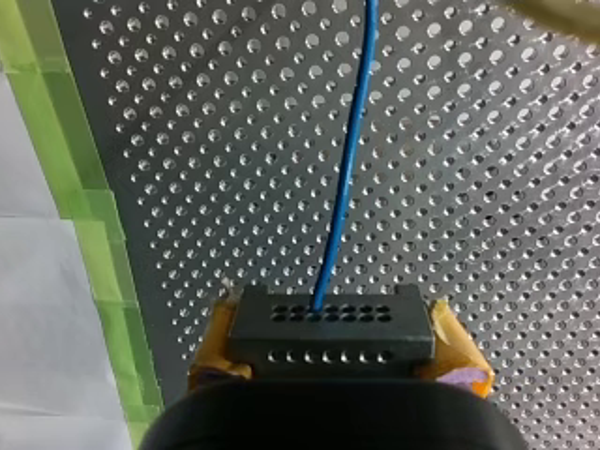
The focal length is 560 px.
Depth of the black connector at (329, 329) from the viewer, in cm? Just the number.
11.6
Let me know the depth of the spot at (490, 126). I need it in cm. Just the number.
38.9
What's the distance from my viewpoint to the spot at (242, 201), in cm? Just the number.
44.4
